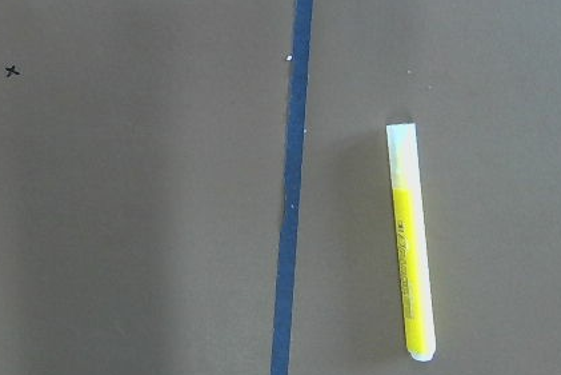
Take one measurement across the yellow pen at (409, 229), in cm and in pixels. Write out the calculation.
True size ~ 13.2 cm
Edges: (400, 125), (422, 360)
Size in the image = sqrt((422 - 400)**2 + (360 - 125)**2) = 236 px
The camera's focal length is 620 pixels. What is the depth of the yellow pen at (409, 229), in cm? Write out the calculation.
Depth = focal length * true size / size in the image = 620 * 13.2 / 236 = 34.7 cm
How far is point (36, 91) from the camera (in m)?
0.356
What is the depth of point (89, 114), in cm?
35.6
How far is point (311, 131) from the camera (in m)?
0.352
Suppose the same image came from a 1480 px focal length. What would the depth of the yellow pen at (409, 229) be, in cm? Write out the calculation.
Depth = focal length * true size / size in the image = 1480 * 13.2 / 236 = 82.8 cm
